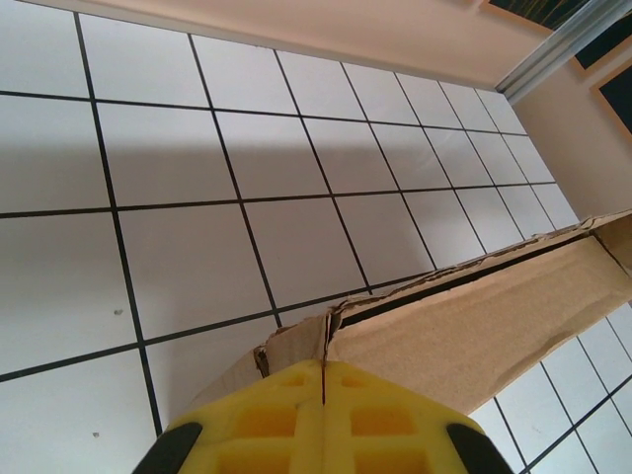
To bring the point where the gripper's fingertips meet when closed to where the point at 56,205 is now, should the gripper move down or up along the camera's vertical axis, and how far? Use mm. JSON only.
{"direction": "up", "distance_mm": 57}

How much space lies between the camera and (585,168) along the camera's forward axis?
0.694m

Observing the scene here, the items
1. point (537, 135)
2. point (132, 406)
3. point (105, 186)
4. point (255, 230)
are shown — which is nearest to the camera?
point (132, 406)

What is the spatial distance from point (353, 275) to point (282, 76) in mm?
240

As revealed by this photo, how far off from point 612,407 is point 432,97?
47.1 centimetres

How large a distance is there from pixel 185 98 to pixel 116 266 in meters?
0.175

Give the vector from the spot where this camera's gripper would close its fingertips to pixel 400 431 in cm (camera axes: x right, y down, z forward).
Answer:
(1.4, 0.0, -2.4)

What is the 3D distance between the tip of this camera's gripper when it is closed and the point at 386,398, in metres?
0.025

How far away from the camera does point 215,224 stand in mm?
316

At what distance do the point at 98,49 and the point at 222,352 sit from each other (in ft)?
0.915

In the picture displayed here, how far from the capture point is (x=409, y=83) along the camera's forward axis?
57.3 cm

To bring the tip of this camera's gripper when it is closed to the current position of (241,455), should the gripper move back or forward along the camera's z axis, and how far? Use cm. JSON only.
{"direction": "back", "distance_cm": 3.5}

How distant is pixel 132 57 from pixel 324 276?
261 mm

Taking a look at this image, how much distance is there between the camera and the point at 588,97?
2.244ft

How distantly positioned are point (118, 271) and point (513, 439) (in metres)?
0.377

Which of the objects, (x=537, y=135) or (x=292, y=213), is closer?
(x=292, y=213)

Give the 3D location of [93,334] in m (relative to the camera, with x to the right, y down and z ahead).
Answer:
(-0.137, 0.059, 0.240)

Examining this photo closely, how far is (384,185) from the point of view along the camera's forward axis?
44.2 cm

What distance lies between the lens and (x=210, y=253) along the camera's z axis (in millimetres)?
302

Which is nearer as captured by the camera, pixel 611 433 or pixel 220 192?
pixel 220 192

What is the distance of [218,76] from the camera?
0.390 m

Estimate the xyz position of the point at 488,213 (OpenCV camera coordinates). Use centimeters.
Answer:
(23.4, -3.4, 52.2)

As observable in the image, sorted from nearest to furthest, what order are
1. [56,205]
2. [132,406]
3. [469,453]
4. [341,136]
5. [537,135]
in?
[469,453]
[132,406]
[56,205]
[341,136]
[537,135]

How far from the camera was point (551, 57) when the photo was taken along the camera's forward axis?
70.6 centimetres

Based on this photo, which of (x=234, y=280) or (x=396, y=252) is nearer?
(x=234, y=280)

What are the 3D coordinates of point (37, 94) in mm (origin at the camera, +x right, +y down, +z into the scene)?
(-208, -109, 290)

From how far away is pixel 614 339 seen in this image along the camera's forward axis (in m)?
0.538
